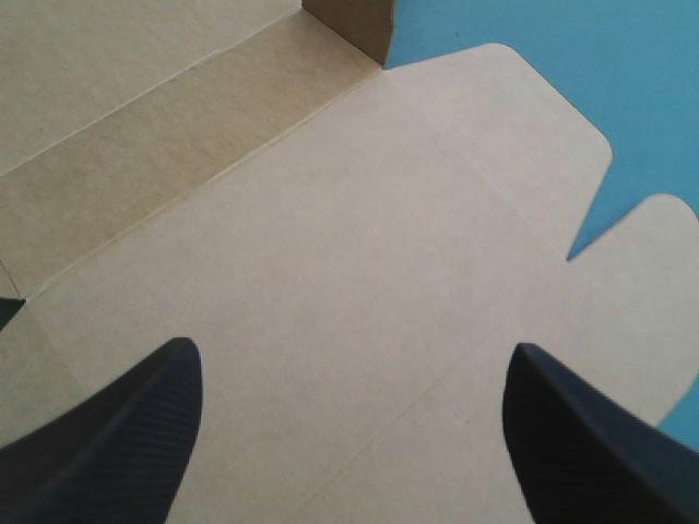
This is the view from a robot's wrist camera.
Measure the gap from the fingertips to the lid near column 360, row 207. Measure in m. Roughly 0.250 metres
